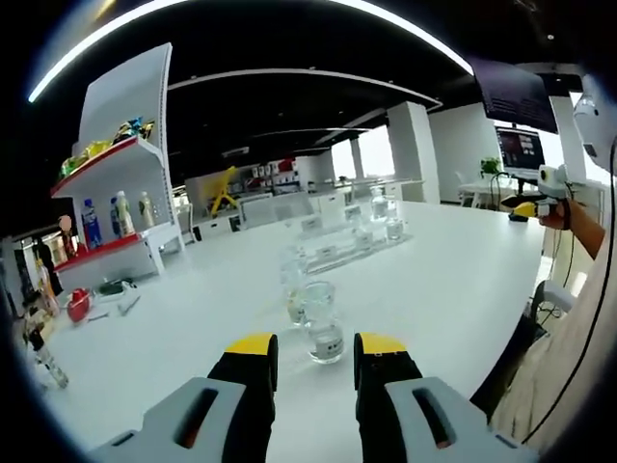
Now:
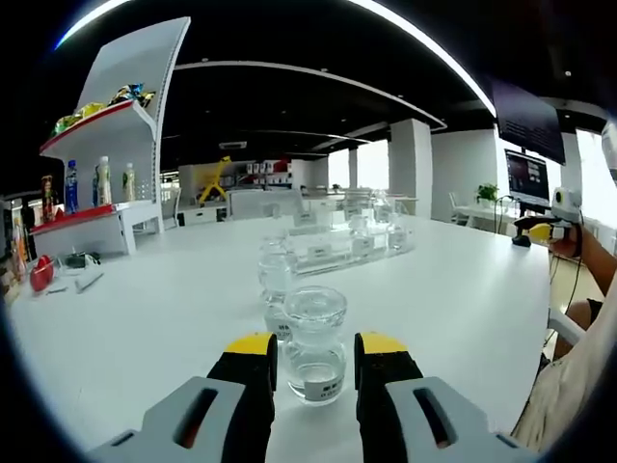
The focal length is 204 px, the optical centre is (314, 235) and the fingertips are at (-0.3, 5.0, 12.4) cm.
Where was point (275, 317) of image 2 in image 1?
[295, 307]
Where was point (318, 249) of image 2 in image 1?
[325, 250]
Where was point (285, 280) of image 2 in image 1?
[299, 280]
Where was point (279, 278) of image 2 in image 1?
[294, 279]
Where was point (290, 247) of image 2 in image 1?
[302, 251]
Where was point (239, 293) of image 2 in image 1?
[264, 294]
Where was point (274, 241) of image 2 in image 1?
[288, 250]
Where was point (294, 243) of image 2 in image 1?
[304, 247]
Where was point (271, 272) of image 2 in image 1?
[288, 276]
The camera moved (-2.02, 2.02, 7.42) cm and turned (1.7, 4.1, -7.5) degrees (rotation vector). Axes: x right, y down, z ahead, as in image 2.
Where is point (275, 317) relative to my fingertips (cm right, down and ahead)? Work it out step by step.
Same point in image 1: (295, 307)
Lens distortion: small
With the camera's turn undone = (295, 307) rotated by (-1.7, -4.1, 7.5) degrees = (270, 311)
Disparity in y = 311 - 317 = -6 px, too small to triangulate
Depth ~ 18.1 cm
Right of the camera ~ -3.8 cm
Down from the camera ~ 7.9 cm
Offset = (right, down, depth) - fingertips = (-3.8, 7.9, 18.1) - (-0.3, 5.0, 12.4) = (-3.5, 2.9, 5.7) cm
If I closed now, would that point be between the fingertips? no
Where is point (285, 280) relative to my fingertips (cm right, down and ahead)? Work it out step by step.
Same point in image 1: (299, 280)
Lens distortion: small
With the camera's turn undone = (299, 280) rotated by (-1.7, -4.1, 7.5) degrees = (278, 283)
Disparity in x = 278 - 285 = -7 px, too small to triangulate
Depth ~ 18.7 cm
Right of the camera = (x - centre x) * depth / focal length = (285 - 314) * 18.7 / 204 = -2.7 cm
Down from the camera = (y - centre y) * depth / focal length = (280 - 235) * 18.7 / 204 = 4.1 cm
Offset = (right, down, depth) - fingertips = (-2.7, 4.1, 18.7) - (-0.3, 5.0, 12.4) = (-2.4, -0.9, 6.3) cm
If I closed now, would that point be between the fingertips? no
